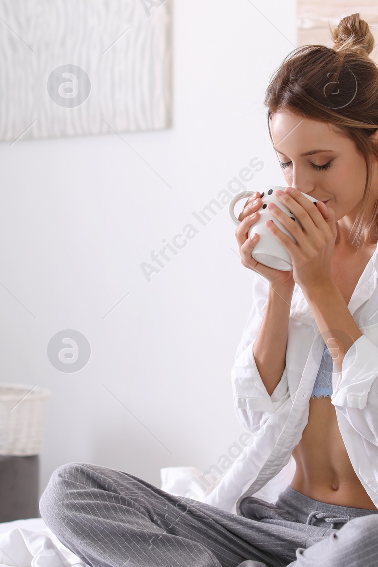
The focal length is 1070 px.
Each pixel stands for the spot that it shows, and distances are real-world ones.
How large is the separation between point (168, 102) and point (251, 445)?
5.30ft

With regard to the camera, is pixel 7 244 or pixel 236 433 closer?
pixel 236 433

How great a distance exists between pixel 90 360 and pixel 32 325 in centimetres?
27

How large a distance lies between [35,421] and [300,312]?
4.94 feet

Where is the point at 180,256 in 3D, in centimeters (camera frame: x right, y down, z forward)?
(-3, -8, 306)

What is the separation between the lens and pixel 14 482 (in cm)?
293

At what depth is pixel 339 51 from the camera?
5.27 feet

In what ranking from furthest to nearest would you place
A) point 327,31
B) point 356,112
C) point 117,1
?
point 117,1, point 327,31, point 356,112

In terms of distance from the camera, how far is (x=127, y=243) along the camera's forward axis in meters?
3.20

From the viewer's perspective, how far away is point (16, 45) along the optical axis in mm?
3426

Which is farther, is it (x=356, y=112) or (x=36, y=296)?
(x=36, y=296)

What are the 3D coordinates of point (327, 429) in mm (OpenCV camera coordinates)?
(210, 220, 1626)

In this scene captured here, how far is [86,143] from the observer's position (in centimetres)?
328

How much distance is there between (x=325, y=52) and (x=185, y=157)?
1474 mm

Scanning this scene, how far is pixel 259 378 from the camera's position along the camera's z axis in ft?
5.34

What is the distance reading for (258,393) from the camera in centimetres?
163

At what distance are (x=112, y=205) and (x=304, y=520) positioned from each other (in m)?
1.78

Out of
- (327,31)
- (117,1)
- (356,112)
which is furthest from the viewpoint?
(117,1)

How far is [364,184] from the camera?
1.62 metres

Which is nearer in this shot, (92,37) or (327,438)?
(327,438)

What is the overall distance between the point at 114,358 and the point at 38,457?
0.36m

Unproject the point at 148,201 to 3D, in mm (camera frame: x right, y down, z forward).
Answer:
(-120, -243, 3141)

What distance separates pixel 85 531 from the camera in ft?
4.89
